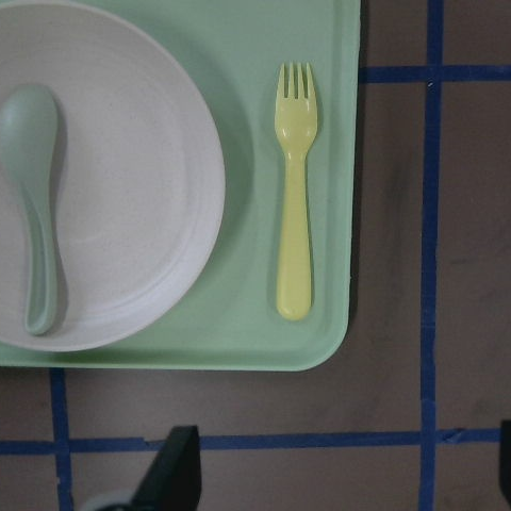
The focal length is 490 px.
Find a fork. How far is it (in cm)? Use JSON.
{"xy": [297, 100], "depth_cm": 30.0}
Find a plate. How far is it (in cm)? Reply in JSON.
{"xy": [138, 172], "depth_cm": 30.8}
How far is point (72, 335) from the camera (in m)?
0.306
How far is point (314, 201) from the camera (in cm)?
31.2
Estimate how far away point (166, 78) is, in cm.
28.9
